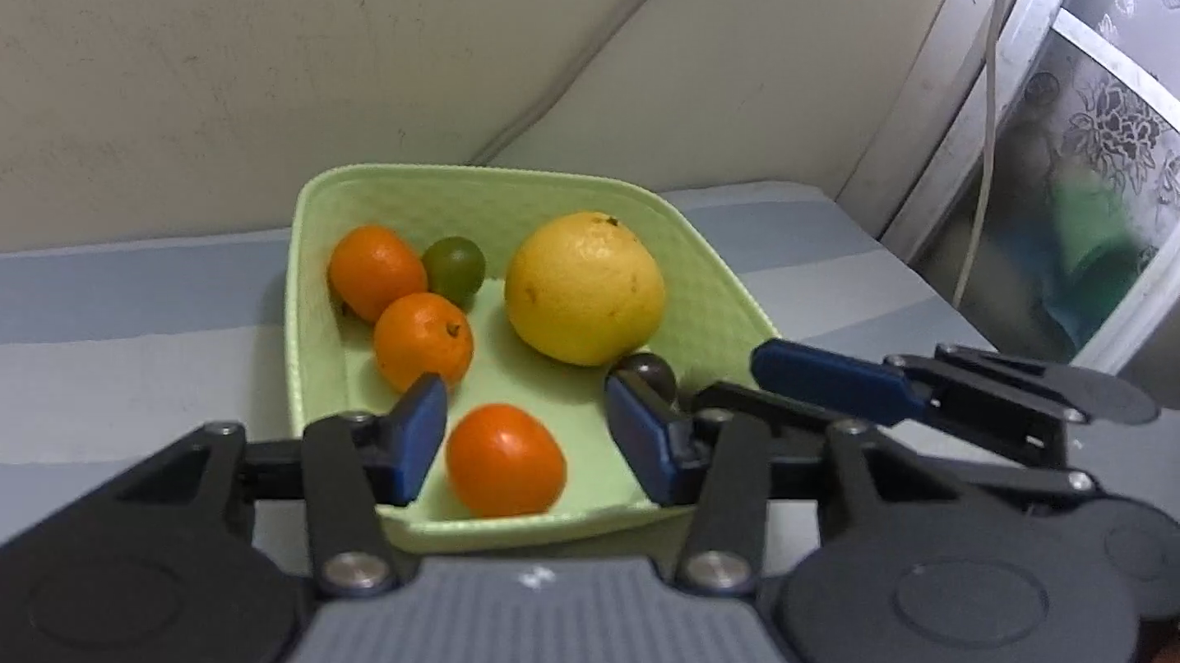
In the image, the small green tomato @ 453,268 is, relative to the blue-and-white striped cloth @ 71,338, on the right.
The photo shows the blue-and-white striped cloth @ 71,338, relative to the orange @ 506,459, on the left.
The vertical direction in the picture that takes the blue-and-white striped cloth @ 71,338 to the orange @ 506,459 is down.
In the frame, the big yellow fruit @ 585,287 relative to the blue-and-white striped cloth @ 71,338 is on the right.
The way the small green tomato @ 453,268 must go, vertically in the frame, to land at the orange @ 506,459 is down.
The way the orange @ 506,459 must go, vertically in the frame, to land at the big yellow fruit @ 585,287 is up.
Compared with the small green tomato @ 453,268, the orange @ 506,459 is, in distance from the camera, closer.
